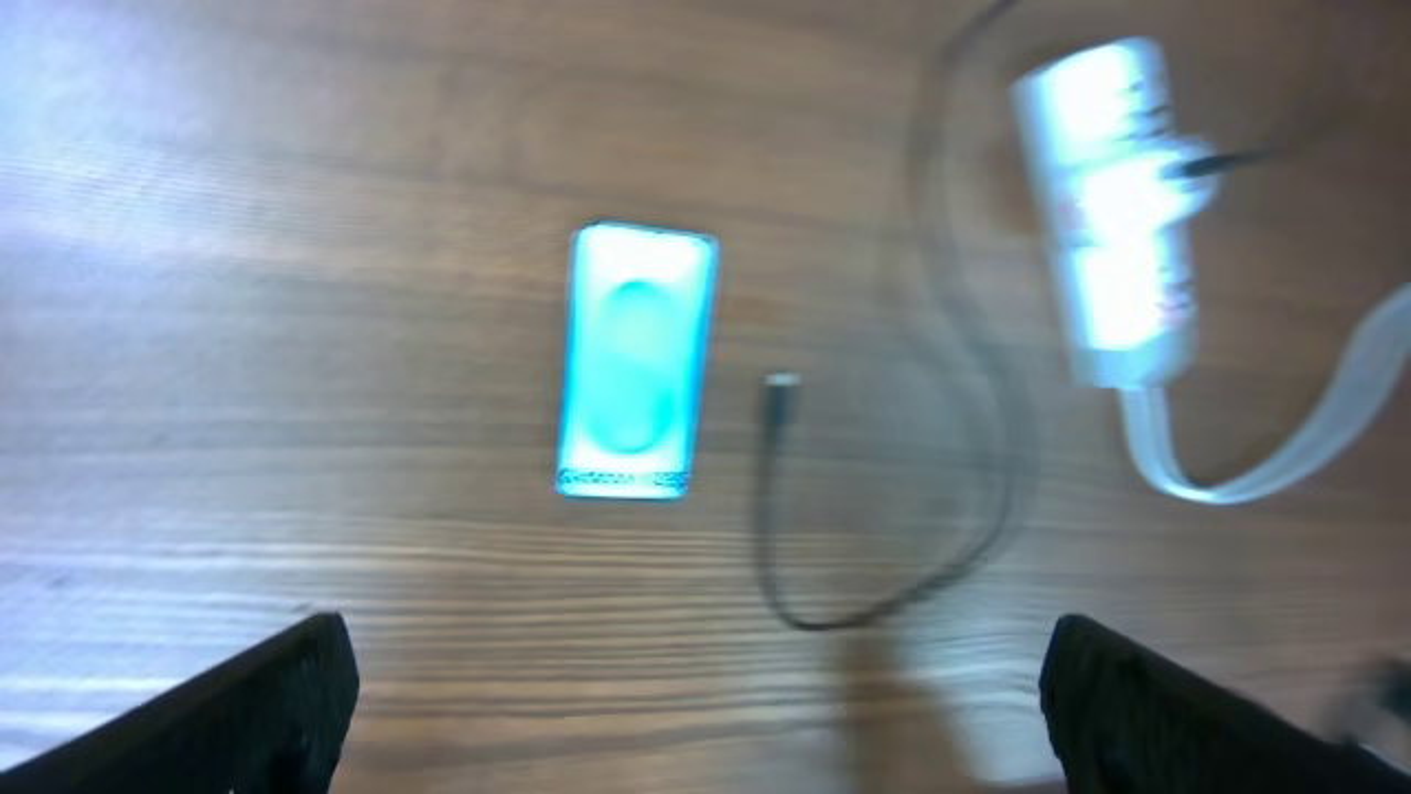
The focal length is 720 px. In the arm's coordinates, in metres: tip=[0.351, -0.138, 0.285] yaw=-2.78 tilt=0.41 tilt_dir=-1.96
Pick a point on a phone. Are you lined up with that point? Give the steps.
Phone: at (644, 267)
Spot straight below the gripper: (547, 373)
Offset right in the picture ≈ 0.051 m
Offset up in the picture ≈ 0.055 m
Picture right, in the arm's axes = (cos(yaw), sin(yaw)) = (cos(-2.78), sin(-2.78)) = (-0.935, -0.354)
Picture up, in the arm's axes = (-sin(yaw), cos(yaw)) = (0.354, -0.935)
Move = offset right × picture right + offset up × picture up = 0.051 × (-0.935, -0.354) + 0.055 × (0.354, -0.935) = (-0.028, -0.069) m
Goal = tip + move = (0.351, -0.138) + (-0.028, -0.069) = (0.323, -0.207) m
Length of the move = √((-0.028)² + (-0.069)²) = 0.074 m
Lined up (within 0.02 m)? 0.074 ≥ 0.02, so no
